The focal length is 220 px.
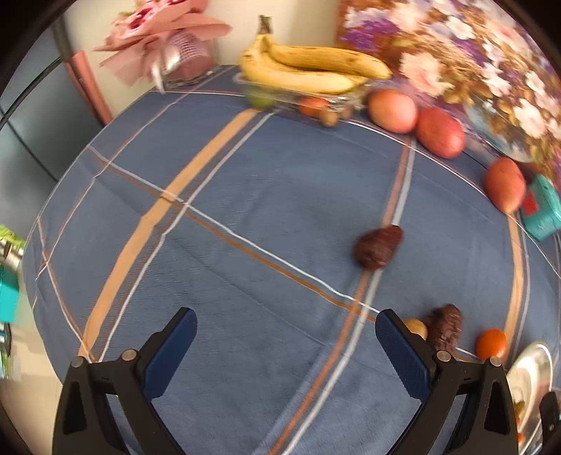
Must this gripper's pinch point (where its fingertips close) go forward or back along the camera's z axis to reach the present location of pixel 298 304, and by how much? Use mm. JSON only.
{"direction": "forward", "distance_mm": 33}

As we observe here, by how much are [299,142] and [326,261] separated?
150 mm

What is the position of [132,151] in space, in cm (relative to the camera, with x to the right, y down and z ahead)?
(-24.7, -15.5, 26.1)

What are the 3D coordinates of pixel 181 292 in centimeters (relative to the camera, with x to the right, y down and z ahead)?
(-8.9, 4.1, 16.9)

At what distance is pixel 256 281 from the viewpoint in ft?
0.565

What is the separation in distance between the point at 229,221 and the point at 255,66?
0.223 meters

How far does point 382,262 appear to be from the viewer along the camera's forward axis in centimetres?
15.3

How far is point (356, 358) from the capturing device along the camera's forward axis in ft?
0.472

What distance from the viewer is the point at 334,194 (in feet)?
0.668

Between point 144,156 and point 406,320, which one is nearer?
point 406,320

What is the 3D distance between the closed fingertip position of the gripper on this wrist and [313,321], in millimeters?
43

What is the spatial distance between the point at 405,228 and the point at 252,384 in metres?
0.194

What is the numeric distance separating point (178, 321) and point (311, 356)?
10.5 centimetres

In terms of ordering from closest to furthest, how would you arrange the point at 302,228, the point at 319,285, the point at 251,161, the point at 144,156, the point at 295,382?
1. the point at 295,382
2. the point at 319,285
3. the point at 302,228
4. the point at 251,161
5. the point at 144,156

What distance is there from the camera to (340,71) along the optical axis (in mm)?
208

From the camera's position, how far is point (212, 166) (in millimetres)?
228

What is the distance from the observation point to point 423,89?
0.210 metres

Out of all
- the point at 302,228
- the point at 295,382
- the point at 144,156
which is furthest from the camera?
the point at 144,156

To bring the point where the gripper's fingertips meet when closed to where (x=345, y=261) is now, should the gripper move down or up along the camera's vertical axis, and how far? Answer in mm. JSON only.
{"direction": "up", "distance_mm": 21}

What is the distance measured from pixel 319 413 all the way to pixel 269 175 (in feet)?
0.739

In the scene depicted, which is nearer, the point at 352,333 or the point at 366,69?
the point at 352,333

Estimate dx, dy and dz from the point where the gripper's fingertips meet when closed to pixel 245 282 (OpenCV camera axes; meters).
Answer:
(-0.031, -0.005, 0.041)

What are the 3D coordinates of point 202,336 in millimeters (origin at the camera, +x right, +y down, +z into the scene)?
(-65, 73, 154)

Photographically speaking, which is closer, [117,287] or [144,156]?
[117,287]

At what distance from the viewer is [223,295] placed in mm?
168

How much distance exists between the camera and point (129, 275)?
0.576ft

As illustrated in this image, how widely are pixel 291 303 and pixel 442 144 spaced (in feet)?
0.908
